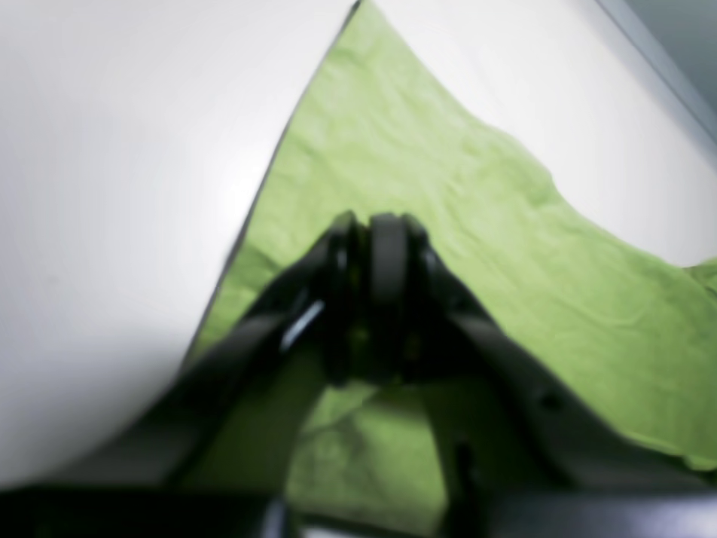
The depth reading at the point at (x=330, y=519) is 173 mm.
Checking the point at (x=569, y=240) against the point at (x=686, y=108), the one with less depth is the point at (x=569, y=240).
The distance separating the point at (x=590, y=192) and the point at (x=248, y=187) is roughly 291 mm.
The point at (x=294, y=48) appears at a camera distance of 228 mm.
